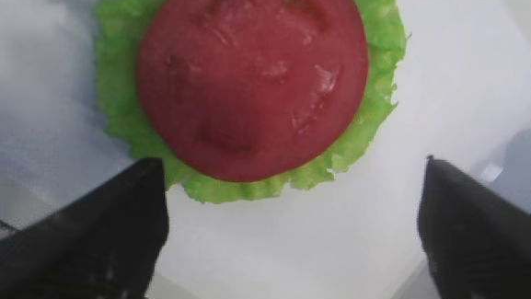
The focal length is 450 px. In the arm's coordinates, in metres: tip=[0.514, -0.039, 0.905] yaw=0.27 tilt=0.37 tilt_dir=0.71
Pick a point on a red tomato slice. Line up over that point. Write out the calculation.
Red tomato slice: at (253, 63)
Spot straight below the gripper: (256, 144)
Gap right in the image ~ 0.000 m
Gap up in the image ~ 0.029 m
Image right, in the arm's axes = (cos(yaw), sin(yaw)) = (cos(0.27), sin(0.27)) = (0.964, 0.267)
Image up, in the arm's axes = (-sin(yaw), cos(yaw)) = (-0.267, 0.964)
Move = gap right * image right + gap up * image up = 0.000 * (0.964, 0.267) + 0.029 * (-0.267, 0.964) = (-0.008, 0.028) m
New position = tip + move = (0.514, -0.039) + (-0.008, 0.028) = (0.506, -0.011) m
Distance to move = sqrt((-0.008)**2 + 0.028**2) = 0.029 m
Already lined up (within 0.02 m)? 0.029 >= 0.02, so no
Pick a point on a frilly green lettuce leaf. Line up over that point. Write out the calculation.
Frilly green lettuce leaf: at (120, 77)
Spot straight below the gripper: (256, 144)
Gap right in the image ~ -0.043 m
Gap up in the image ~ 0.025 m
Image right, in the arm's axes = (cos(yaw), sin(yaw)) = (cos(0.27), sin(0.27)) = (0.964, 0.267)
Image up, in the arm's axes = (-sin(yaw), cos(yaw)) = (-0.267, 0.964)
Move = gap right * image right + gap up * image up = -0.043 * (0.964, 0.267) + 0.025 * (-0.267, 0.964) = (-0.048, 0.013) m
New position = tip + move = (0.514, -0.039) + (-0.048, 0.013) = (0.466, -0.026) m
Distance to move = sqrt((-0.048)**2 + 0.013**2) = 0.050 m
Already lined up (within 0.02 m)? 0.050 >= 0.02, so no
